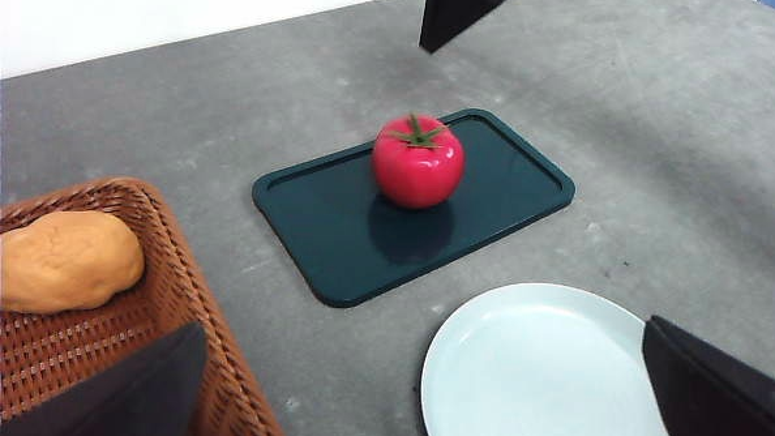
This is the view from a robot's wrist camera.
whats the distance to the plate seen at (538, 401) from the gripper fingers
Answer:
Roughly 306 millimetres.
From the wrist camera view, how far is the tomato seen at (415, 157) from the fingertips?
Answer:
Roughly 372 millimetres.
How far do the fingertips need to slide left or right to match up with the dark tray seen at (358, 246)?
Answer:
Left by 58 millimetres.
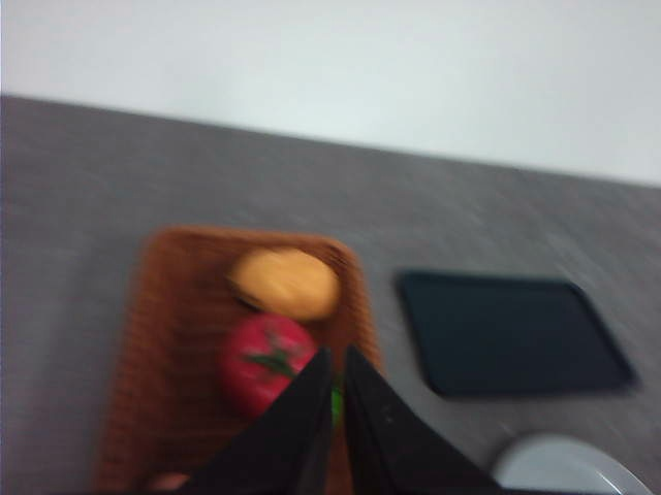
whats the distance to the tomato seen at (264, 351) from the gripper fingers
Answer:
Roughly 234 millimetres.
From the wrist camera view, how far is the yellow fruit seen at (283, 281) from the fingertips?
Answer:
Roughly 294 millimetres.
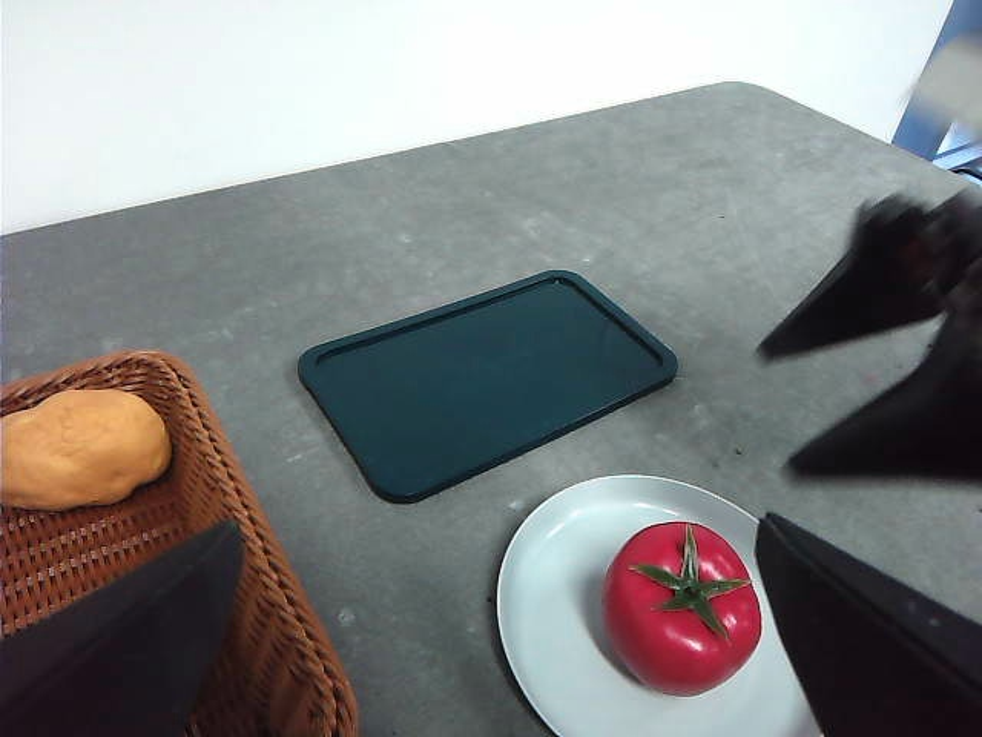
whats the distance to the plate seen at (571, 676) from the gripper fingers
Answer:
Roughly 283 millimetres.
From the wrist camera view, how far is the tomato from the fingertips?
Answer:
Roughly 256 millimetres.
